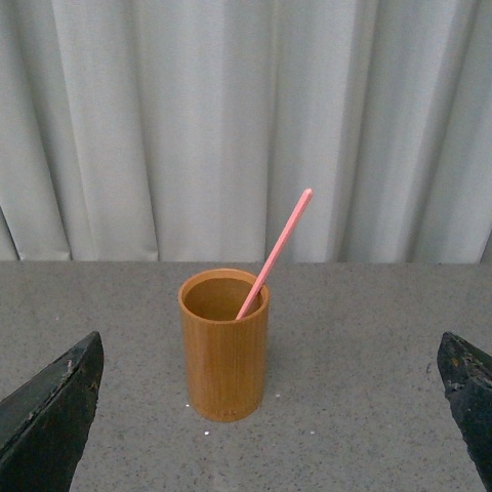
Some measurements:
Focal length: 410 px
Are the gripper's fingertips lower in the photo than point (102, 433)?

no

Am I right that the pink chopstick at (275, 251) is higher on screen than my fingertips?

yes

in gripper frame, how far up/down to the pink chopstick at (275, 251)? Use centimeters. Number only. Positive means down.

+11.6

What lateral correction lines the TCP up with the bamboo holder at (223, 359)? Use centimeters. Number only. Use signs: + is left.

+1.3

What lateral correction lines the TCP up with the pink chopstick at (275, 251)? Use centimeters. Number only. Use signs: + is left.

-3.3

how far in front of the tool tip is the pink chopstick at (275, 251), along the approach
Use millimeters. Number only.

246

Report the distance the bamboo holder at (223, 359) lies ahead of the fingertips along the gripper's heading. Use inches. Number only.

7.3

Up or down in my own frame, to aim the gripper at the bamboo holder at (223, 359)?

down

